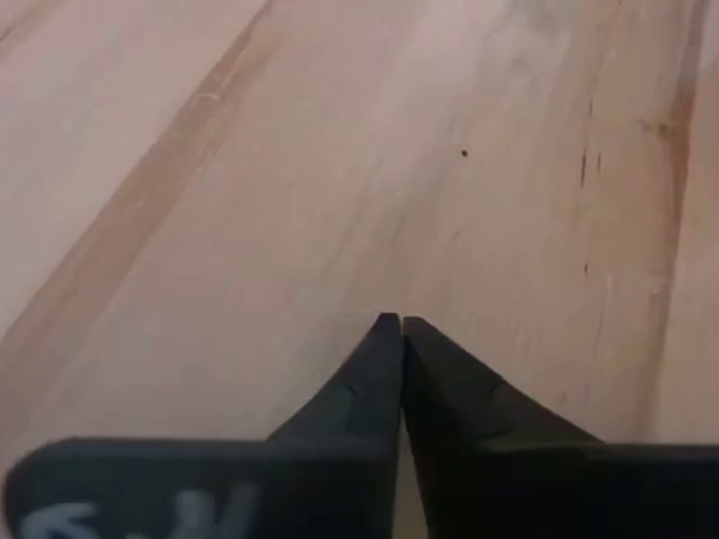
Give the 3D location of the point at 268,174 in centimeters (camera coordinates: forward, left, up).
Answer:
(11.4, 2.1, 2.2)

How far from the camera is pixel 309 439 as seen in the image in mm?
57

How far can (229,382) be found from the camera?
0.314ft

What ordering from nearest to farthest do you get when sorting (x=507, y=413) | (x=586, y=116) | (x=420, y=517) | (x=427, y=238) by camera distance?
(x=507, y=413) → (x=420, y=517) → (x=427, y=238) → (x=586, y=116)

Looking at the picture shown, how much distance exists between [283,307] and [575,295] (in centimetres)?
6.9

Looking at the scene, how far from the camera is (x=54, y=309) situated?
96 mm

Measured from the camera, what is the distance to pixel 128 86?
0.381ft

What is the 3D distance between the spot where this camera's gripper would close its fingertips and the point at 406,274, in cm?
1.8

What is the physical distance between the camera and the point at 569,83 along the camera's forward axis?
141 mm

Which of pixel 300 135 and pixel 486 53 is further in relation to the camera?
pixel 486 53

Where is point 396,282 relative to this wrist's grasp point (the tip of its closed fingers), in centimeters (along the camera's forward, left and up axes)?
(0.0, 0.3, 1.6)

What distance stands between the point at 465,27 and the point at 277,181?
7.7 cm

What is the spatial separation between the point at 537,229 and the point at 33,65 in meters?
0.13

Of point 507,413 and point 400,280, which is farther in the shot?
point 400,280

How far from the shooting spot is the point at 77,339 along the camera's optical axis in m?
0.09

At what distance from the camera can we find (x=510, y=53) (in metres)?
0.14

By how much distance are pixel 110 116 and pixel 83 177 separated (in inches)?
0.67

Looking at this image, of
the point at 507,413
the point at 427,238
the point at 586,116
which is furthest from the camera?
the point at 586,116

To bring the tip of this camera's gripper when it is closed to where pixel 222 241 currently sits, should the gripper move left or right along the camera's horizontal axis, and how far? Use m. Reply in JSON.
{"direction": "left", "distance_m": 0.041}

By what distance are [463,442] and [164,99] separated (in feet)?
0.34

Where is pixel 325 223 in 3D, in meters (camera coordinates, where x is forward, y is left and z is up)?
(0.112, 0.008, 0.010)

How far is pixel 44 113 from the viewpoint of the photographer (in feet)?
0.36

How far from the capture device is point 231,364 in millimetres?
97

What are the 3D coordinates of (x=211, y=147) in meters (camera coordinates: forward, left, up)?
(0.114, 0.035, 0.029)

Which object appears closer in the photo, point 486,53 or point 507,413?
point 507,413

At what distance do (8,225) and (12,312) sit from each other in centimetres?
1.9

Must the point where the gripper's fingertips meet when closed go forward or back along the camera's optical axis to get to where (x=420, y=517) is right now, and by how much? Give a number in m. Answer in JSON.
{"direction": "back", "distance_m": 0.018}
